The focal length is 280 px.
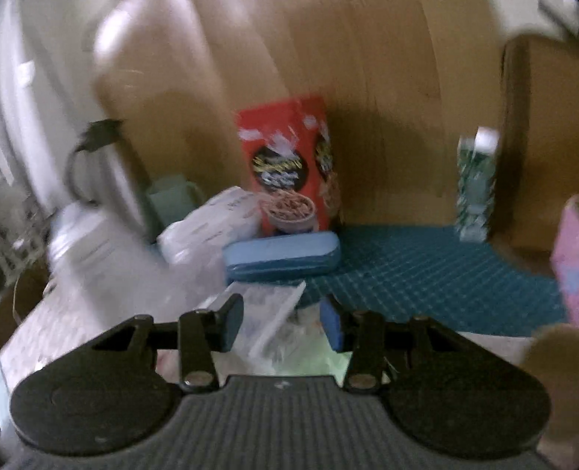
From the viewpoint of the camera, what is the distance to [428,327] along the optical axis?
8.2 centimetres

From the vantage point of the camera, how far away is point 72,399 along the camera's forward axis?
37mm

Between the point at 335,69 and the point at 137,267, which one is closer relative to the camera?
the point at 137,267

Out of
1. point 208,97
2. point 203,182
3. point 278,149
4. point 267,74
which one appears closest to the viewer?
point 278,149

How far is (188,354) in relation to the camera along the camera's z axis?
0.07m

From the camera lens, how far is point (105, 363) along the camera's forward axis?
53 millimetres

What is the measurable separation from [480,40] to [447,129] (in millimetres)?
127

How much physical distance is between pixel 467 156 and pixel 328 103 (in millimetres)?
186

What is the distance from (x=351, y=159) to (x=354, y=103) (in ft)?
0.26

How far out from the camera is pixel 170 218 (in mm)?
489

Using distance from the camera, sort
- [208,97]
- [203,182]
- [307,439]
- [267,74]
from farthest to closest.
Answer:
[203,182] → [208,97] → [267,74] → [307,439]

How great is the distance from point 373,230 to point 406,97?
7.02 inches

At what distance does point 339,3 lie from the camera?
9.38 inches

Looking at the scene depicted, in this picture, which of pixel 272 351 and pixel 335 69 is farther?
pixel 335 69

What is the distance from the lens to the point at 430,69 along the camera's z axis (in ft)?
0.81

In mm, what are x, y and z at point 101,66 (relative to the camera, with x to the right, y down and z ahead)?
(-402, -366, 406)

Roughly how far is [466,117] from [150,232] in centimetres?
56.3

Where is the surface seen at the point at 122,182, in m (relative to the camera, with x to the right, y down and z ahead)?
(-0.316, -0.101, 0.448)

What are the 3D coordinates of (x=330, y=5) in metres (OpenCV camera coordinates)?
(0.051, -0.276, 0.244)

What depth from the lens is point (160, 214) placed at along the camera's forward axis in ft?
1.57

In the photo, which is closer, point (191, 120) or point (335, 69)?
point (335, 69)

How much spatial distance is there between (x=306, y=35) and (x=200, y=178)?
318 millimetres

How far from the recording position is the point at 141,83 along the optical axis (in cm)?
41.0
